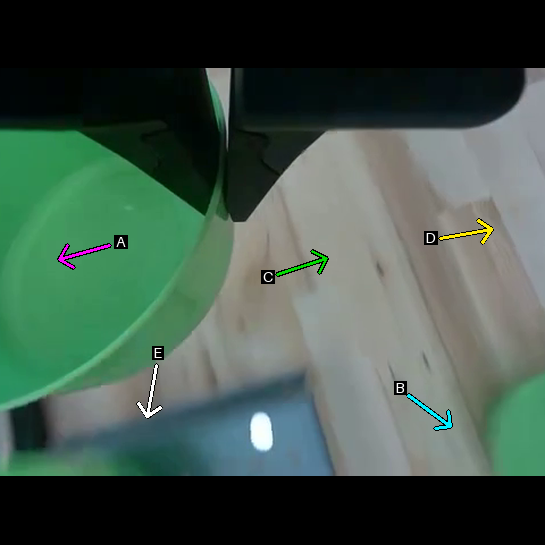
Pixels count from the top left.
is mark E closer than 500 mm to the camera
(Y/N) Y
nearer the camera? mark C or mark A mark A
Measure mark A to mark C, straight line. 204 mm
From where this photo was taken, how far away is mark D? 289 mm
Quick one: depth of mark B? 270 mm
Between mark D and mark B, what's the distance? 153 mm
